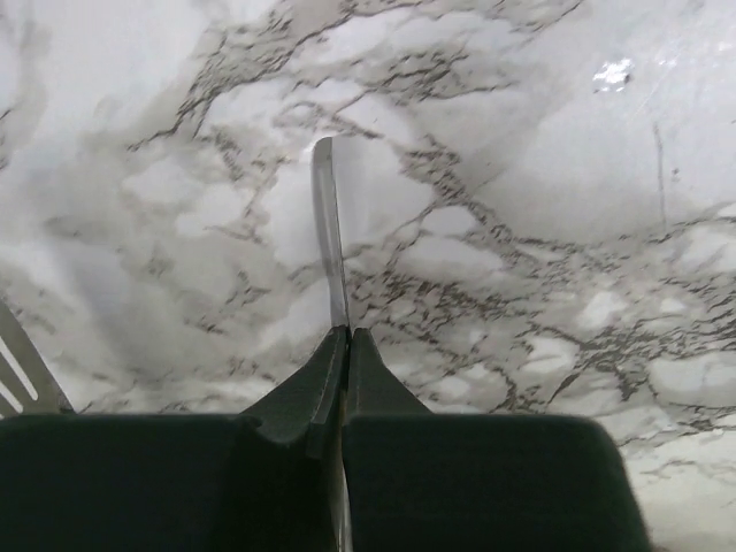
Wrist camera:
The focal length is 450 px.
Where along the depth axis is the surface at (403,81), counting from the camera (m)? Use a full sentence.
The surface at (403,81) lies at roughly 0.137 m from the camera.
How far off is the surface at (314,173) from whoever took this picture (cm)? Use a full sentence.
The camera sees the surface at (314,173) at a depth of 14.9 cm.
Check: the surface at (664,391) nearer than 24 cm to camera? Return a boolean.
True
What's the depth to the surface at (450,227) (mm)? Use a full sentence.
From where the picture was taken, the surface at (450,227) is about 151 mm away.
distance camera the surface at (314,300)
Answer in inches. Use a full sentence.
From where the picture was taken, the surface at (314,300) is about 6.4 in away.
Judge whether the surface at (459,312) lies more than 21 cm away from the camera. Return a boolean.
False
